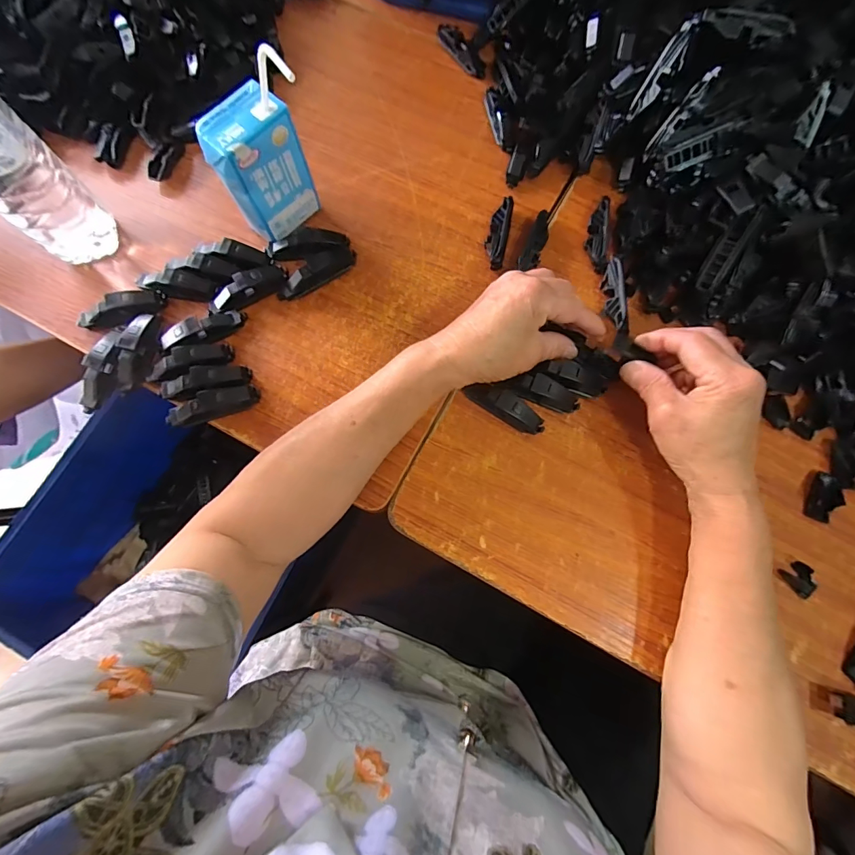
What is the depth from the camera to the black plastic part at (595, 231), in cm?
40.2
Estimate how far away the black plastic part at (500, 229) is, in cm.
40.4
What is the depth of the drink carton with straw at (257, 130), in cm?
35.9
